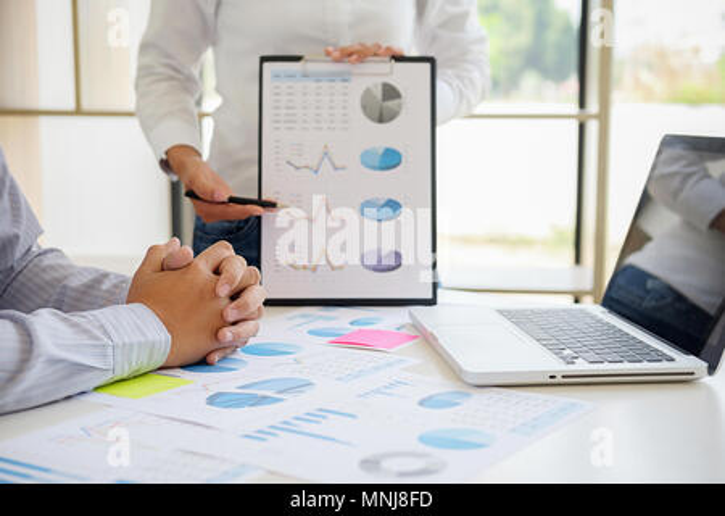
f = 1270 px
Operator: Does the yellow sticky note at pixel (x=142, y=386) appear closer to the camera than the black pen at pixel (x=237, y=200) in this picture?
Robot: yes
Operator: How far off is pixel (x=453, y=429) from whoever took this picture? Measure in m. Tell me briefly.
Robot: It's about 1.1 m away.
Operator: How much distance separates the camera from the white clipboard clip at pixel (x=350, y=68)? Measure in m. Tell me briefly.
Robot: Approximately 1.6 m.
Operator: Now find how far the white clipboard clip at pixel (x=350, y=68) is from the black pen at pixel (x=237, y=200). Measure in m. Tell me briefly.
Robot: Straight line: 0.2 m.
Operator: Give me the depth of the laptop keyboard at pixel (x=582, y=337). Measure in m. Tell me briefly.
Robot: Somewhere near 1.3 m.
Operator: The clipboard at pixel (x=345, y=178) to the laptop keyboard at pixel (x=582, y=337), how far? Measure in m. Tell me briefly.
Robot: About 0.4 m.
